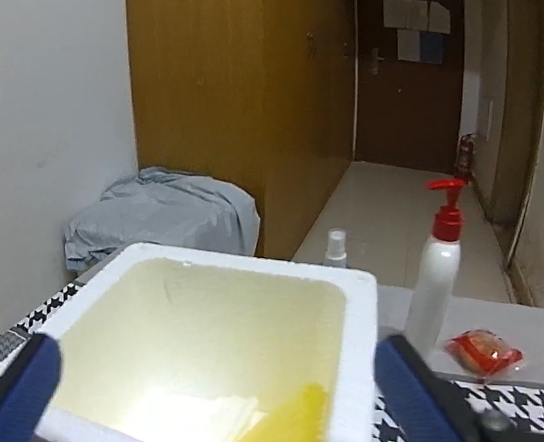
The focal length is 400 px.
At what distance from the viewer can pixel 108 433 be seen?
13.2 cm

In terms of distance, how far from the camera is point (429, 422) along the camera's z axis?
0.080 meters

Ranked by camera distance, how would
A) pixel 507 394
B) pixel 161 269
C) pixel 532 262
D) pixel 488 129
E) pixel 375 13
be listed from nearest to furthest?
pixel 161 269 < pixel 507 394 < pixel 532 262 < pixel 488 129 < pixel 375 13

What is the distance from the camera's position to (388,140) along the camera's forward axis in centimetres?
372.1

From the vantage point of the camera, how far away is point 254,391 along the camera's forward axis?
0.292m

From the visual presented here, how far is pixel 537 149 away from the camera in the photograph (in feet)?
5.548

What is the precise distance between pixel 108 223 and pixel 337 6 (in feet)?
7.468

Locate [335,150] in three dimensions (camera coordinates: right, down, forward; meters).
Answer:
(0.482, -0.527, 2.912)

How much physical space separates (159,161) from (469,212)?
91.44 inches

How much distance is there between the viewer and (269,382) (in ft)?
0.936

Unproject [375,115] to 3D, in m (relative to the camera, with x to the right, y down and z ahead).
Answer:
(1.033, -1.026, 3.675)

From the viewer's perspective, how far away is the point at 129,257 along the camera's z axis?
26.7cm

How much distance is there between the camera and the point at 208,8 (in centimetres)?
129.4

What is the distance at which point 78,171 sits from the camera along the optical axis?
1328 mm

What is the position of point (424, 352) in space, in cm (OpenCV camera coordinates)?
(15.5, 12.8, 35.5)

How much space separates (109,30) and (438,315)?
59.66 inches

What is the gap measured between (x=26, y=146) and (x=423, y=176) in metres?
3.308

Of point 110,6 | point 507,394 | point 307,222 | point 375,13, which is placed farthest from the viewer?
point 375,13

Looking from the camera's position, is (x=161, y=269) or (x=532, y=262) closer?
(x=161, y=269)

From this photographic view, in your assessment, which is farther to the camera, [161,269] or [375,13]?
[375,13]

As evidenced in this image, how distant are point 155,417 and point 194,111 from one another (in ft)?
4.466

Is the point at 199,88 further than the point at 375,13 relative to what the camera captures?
No

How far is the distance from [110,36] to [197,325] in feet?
4.748
